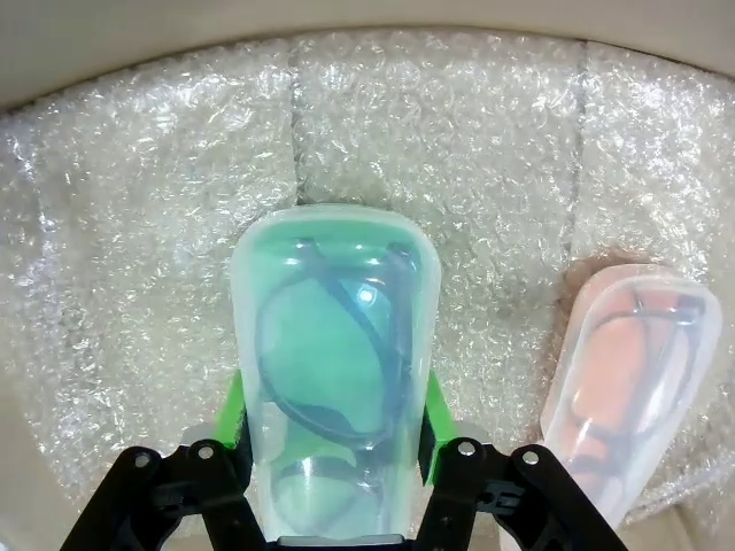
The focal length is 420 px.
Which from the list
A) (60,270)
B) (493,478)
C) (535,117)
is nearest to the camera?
(493,478)

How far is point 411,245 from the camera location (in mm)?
110

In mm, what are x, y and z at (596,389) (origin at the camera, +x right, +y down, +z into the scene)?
(84, 39, 134)

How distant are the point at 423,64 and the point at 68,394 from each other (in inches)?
7.78

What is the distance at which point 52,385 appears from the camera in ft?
0.476

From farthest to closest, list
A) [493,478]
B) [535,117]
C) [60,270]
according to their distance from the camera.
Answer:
[60,270] → [535,117] → [493,478]

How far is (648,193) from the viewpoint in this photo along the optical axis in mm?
118

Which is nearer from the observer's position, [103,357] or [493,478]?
[493,478]

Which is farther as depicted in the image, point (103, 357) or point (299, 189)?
point (103, 357)

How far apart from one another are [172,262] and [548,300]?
136mm

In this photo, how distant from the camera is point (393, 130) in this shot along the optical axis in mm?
119

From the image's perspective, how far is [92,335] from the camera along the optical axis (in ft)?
0.491

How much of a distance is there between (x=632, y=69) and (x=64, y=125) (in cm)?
19.5

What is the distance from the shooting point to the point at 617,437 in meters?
0.139

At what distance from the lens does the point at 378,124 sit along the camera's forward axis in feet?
0.388

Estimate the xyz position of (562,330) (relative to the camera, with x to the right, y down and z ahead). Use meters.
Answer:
(0.072, 0.017, 0.143)

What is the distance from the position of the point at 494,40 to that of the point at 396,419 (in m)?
0.115

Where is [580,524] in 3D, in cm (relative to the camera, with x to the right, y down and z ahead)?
(4.5, 5.1, 7.0)

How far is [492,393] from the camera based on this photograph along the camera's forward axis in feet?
0.510

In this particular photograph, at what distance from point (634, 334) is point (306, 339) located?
0.111 metres

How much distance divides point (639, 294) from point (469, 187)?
0.069 metres

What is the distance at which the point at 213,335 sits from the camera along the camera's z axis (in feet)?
0.497

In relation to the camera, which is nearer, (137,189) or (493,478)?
(493,478)
